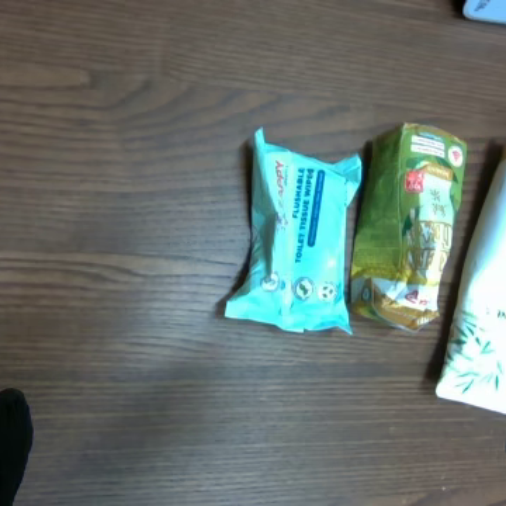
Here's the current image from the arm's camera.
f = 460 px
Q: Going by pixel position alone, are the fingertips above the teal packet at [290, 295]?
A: No.
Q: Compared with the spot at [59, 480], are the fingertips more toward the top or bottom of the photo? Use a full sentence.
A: The fingertips are closer to the top edge than the spot at [59, 480].
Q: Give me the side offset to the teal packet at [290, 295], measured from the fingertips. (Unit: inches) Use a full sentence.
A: Lining my fingers up with the teal packet at [290, 295] takes a sideways move of 0.7 inches right.
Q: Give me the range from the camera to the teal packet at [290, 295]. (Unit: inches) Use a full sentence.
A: The camera sees the teal packet at [290, 295] at a depth of 11.2 inches.
